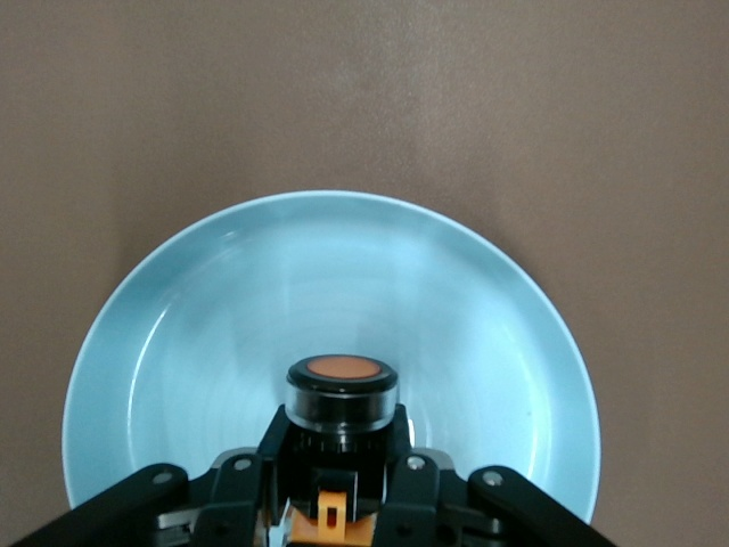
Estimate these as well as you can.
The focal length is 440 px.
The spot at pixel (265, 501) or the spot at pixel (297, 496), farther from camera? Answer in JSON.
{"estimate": "spot at pixel (297, 496)"}
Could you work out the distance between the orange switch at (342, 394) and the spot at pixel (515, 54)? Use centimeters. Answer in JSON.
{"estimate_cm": 13.1}
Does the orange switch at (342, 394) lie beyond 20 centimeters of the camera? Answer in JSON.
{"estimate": false}
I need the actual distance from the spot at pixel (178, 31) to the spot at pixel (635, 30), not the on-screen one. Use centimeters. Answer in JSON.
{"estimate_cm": 16.1}
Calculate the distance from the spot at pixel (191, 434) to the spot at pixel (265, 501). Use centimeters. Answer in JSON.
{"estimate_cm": 6.4}
